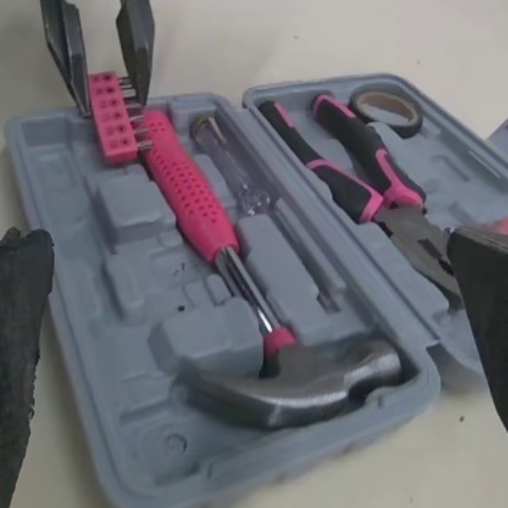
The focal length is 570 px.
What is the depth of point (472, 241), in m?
0.092
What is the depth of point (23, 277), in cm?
8.6
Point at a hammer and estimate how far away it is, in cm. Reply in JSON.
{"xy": [304, 387], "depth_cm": 18.3}
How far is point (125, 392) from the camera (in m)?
0.187
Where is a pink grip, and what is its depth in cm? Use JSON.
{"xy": [202, 215], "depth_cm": 23.8}
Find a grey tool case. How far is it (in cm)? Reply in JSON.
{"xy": [141, 311], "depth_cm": 20.7}
